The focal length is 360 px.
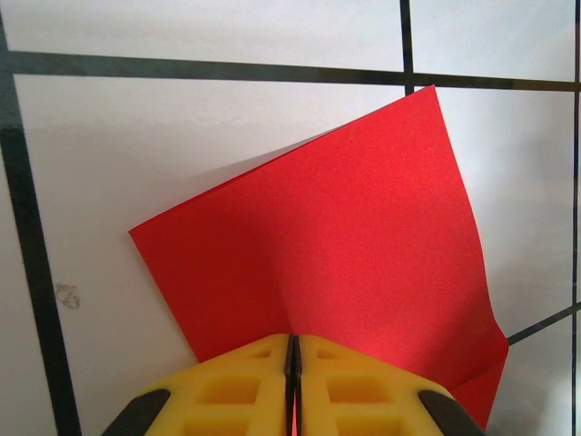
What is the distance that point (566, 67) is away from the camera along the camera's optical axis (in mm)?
148

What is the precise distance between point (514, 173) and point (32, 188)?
0.498 feet

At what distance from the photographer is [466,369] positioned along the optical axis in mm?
128

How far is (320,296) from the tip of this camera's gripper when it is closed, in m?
0.02

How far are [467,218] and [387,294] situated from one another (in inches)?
1.66

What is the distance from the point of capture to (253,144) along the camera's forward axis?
86 millimetres

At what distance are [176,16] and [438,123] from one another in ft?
0.27

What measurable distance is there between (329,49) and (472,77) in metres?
0.06

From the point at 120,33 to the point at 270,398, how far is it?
7.6cm

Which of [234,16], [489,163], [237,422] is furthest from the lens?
[489,163]

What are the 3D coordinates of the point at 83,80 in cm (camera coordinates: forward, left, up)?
(6.9, 4.0, 2.7)

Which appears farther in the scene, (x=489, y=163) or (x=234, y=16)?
(x=489, y=163)

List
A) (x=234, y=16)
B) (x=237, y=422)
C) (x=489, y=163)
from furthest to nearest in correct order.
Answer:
(x=489, y=163) → (x=234, y=16) → (x=237, y=422)

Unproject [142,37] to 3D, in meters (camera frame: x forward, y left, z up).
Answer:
(0.073, 0.030, 0.038)

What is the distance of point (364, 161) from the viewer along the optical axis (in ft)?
0.33

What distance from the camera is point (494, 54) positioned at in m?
0.13

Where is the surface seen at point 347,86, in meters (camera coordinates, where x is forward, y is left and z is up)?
(0.098, -0.016, 0.036)

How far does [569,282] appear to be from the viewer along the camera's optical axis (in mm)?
163

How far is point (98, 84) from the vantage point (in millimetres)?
70

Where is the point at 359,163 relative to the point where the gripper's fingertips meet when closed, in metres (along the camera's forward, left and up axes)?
(0.007, -0.018, 0.050)

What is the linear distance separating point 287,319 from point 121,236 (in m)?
0.04

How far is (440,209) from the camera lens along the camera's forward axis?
0.12 m

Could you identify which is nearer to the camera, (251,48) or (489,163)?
(251,48)

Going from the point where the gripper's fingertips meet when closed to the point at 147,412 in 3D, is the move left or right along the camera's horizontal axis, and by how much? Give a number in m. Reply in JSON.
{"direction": "left", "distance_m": 0.024}

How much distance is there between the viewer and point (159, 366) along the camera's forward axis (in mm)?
80

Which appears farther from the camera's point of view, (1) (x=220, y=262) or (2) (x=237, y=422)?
(1) (x=220, y=262)

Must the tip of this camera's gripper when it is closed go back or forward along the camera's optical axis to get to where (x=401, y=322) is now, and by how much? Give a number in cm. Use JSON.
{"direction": "forward", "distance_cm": 1.8}
